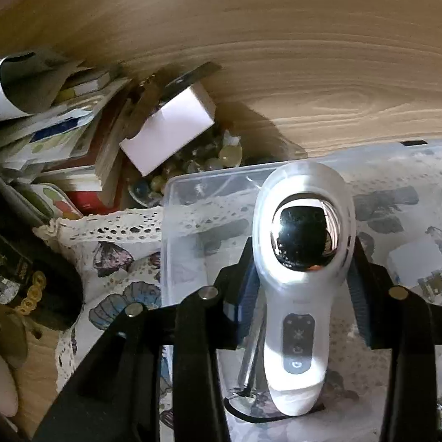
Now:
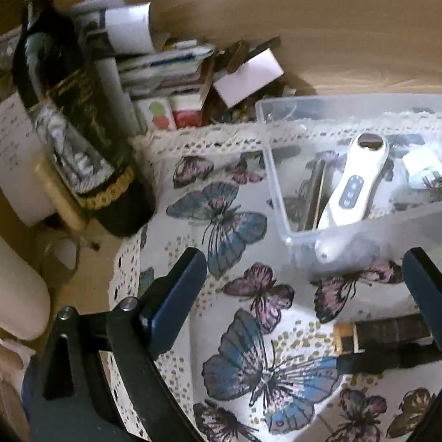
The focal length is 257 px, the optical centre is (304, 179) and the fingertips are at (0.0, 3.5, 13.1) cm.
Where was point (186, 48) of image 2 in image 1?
[80, 100]
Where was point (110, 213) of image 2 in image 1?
[38, 313]
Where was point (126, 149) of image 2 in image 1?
[30, 249]
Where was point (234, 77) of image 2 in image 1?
[146, 135]
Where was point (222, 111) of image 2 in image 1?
[140, 178]
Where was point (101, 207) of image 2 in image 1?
[25, 314]
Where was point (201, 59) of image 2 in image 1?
[83, 126]
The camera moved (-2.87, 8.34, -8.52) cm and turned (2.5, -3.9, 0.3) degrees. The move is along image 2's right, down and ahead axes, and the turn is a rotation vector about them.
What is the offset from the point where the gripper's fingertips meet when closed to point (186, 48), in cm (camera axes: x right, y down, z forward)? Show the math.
Same point in image 1: (80, 100)
Lens distortion: too large to triangulate
Estimated depth ≈ 20.7 cm
Right of the camera ≈ -11.5 cm
Down from the camera ≈ -12.7 cm
Offset = (right, down, depth) − fingertips = (-11.5, -12.7, 20.7) − (0.0, 3.5, 13.1) = (-11.5, -16.2, 7.6) cm
Between the fingers? no
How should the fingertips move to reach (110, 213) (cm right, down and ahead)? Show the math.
Same point in image 1: (38, 313)
Lens distortion: too large to triangulate
Estimated depth ≈ 18.3 cm
Right of the camera ≈ -17.7 cm
Down from the camera ≈ 3.1 cm
Offset = (right, down, depth) − fingertips = (-17.7, 3.1, 18.3) − (0.0, 3.5, 13.1) = (-17.7, -0.4, 5.2) cm
Between the fingers? no
